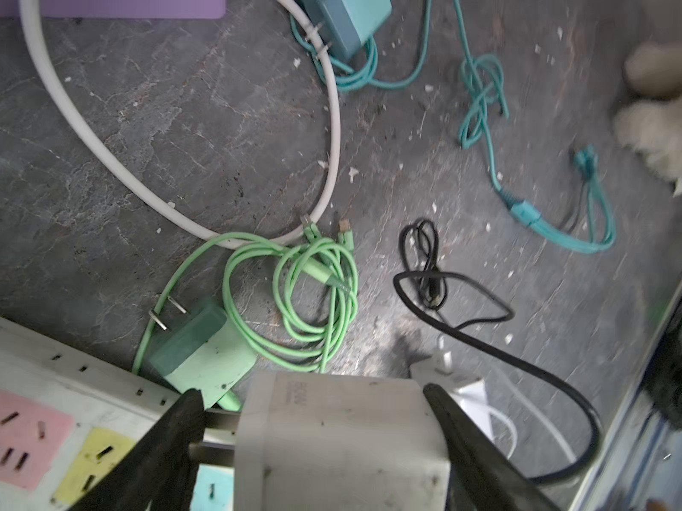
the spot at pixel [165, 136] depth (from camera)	6.8 in
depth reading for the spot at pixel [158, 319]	6.5 in
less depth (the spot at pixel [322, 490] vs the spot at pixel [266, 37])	the spot at pixel [322, 490]
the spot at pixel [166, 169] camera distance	6.8 in
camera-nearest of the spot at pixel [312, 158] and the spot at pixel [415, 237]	the spot at pixel [312, 158]
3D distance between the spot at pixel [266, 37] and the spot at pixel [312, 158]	3.5 in
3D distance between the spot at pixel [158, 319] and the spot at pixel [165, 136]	4.3 in
